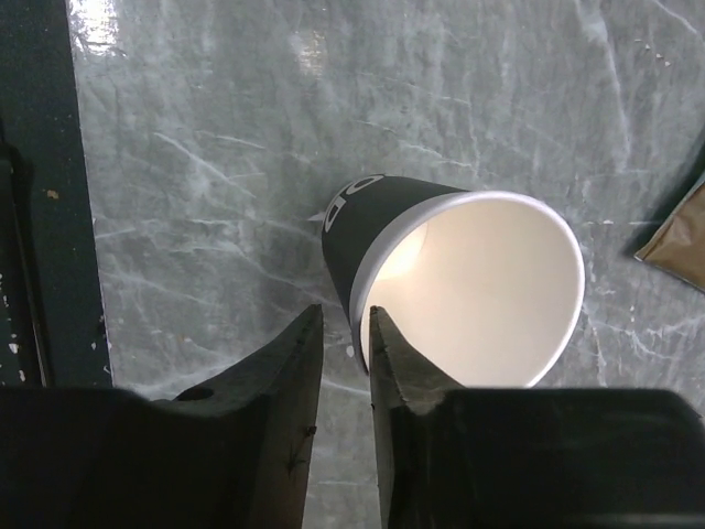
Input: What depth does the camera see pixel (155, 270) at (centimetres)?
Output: about 22 cm
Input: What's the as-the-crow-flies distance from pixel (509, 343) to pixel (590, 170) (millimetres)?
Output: about 162 mm
